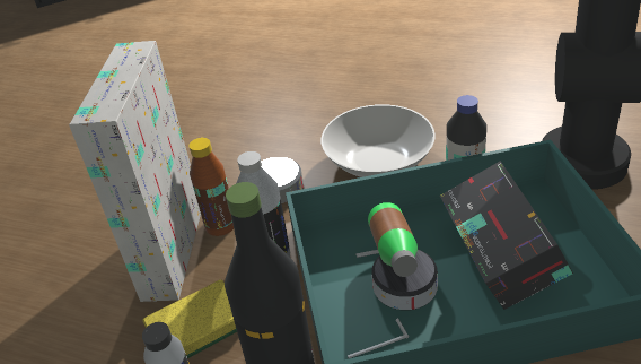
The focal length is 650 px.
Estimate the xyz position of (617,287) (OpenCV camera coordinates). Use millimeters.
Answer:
(378, 134, 843)

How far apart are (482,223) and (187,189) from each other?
42.6cm

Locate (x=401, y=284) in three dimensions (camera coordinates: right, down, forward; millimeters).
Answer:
(102, 129, 837)

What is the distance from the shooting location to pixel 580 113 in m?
0.94

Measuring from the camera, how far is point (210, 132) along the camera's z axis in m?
1.21

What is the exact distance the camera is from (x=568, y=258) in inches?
34.97

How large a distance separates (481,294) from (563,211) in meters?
0.20

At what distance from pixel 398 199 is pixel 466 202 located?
4.82 inches

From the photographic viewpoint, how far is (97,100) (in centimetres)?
75.3

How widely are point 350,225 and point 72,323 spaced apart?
1.344 ft

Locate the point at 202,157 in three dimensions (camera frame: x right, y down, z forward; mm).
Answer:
(-165, -34, 914)

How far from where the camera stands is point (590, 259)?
2.896ft

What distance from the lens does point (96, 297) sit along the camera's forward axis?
92.3 cm

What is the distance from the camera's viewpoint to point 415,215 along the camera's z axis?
0.98 m

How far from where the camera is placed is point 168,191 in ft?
2.90

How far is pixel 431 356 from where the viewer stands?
73.2 cm
